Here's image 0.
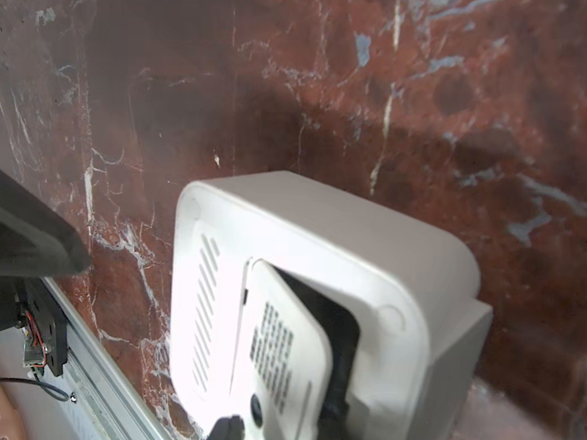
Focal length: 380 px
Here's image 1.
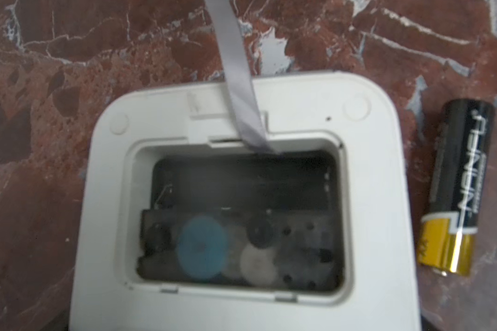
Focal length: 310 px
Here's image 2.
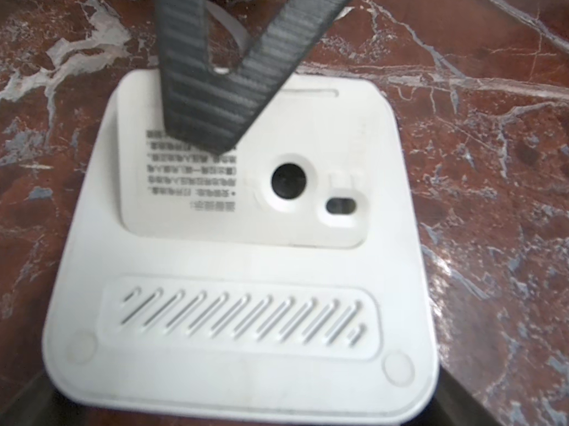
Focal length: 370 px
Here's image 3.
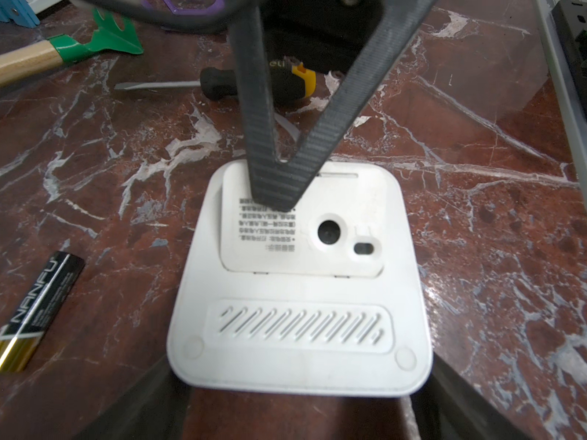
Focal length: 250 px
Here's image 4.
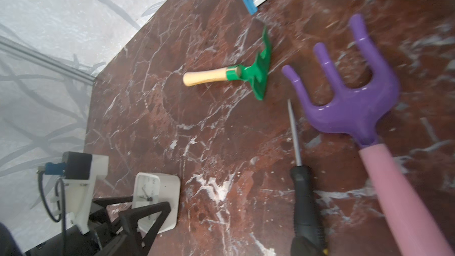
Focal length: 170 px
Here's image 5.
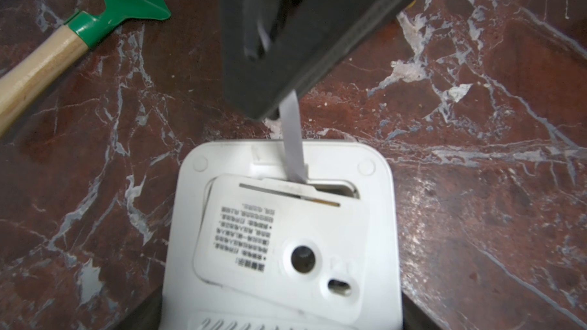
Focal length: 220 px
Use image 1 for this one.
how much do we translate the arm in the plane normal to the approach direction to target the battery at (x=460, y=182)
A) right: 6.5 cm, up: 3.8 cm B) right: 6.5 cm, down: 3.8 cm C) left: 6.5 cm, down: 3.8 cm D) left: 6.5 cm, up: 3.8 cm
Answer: A
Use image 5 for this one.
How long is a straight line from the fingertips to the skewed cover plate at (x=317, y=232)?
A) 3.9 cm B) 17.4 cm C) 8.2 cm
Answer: A
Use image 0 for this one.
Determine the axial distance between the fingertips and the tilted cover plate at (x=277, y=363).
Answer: 0.8 cm
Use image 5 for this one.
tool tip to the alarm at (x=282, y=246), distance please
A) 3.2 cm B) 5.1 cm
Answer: A
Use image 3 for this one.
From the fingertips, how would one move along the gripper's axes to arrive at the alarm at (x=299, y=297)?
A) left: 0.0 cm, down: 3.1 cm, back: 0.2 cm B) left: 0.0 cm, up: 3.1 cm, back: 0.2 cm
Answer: B
